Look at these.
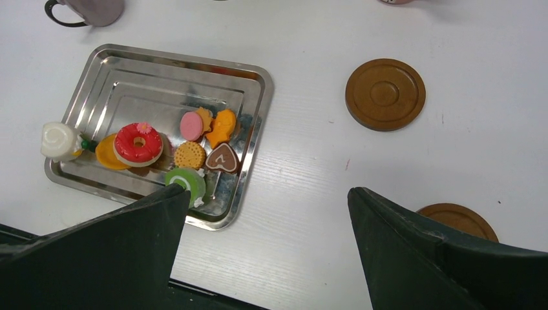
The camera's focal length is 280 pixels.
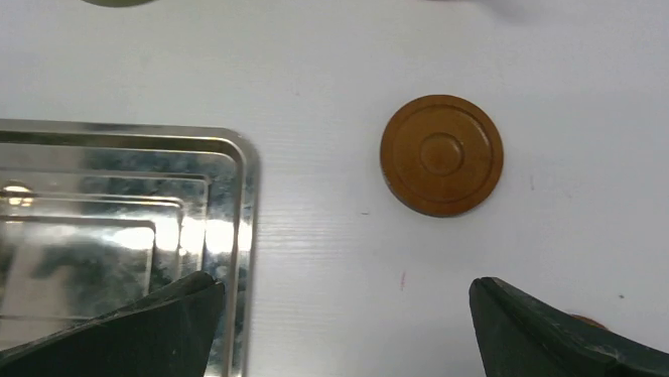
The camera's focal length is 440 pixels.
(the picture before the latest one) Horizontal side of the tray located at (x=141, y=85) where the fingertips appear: right
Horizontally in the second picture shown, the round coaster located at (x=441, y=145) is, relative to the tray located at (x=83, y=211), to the right.
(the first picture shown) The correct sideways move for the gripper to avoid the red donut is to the right.
